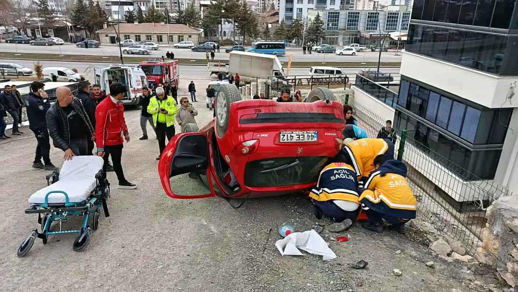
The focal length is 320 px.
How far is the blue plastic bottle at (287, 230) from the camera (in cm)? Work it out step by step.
Endpoints: (278, 233), (292, 226)
Real size ≈ 23.5 cm
Apparent size = √((292 - 278)² + (233 - 226)²) = 16 px
Distance from the camera = focal length × real size / apparent size = 320 × 23.5 / 16 = 470.0 cm
